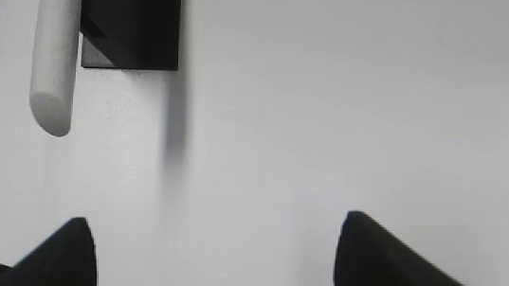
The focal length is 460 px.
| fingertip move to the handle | 76 millimeters left; 30 millimeters up; 136 millimeters forward |
